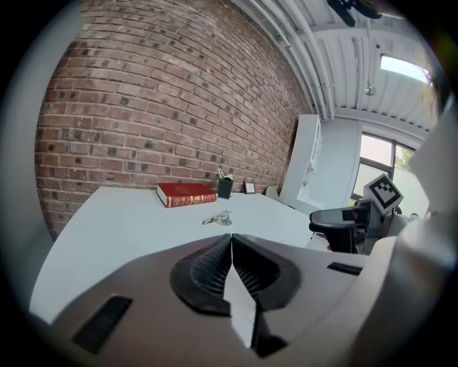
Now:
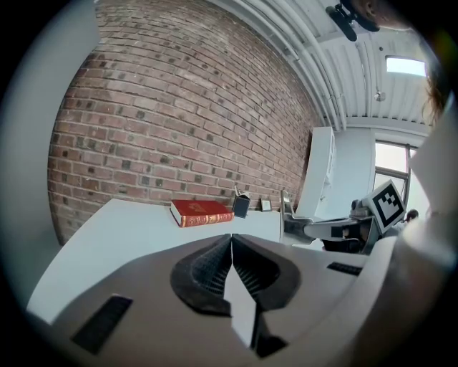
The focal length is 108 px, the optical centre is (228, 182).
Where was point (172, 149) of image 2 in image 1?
[156, 134]
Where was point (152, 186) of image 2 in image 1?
[138, 171]
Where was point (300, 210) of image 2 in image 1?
[284, 194]
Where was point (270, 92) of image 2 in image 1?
[256, 76]
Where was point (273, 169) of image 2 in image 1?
[257, 153]
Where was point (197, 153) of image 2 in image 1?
[180, 136]
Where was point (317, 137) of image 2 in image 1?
[303, 125]
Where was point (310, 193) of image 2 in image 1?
[294, 177]
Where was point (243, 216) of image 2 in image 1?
[227, 197]
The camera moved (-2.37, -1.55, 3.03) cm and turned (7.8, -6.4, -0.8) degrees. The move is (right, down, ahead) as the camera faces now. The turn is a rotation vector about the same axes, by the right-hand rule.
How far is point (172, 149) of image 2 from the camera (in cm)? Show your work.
Match in image 1: (156, 134)
Lens distortion: too large to triangulate
Depth ≈ 47.1 cm
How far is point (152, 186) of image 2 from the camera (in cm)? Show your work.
Match in image 1: (138, 171)
Lens distortion: too large to triangulate
Depth ≈ 45.3 cm
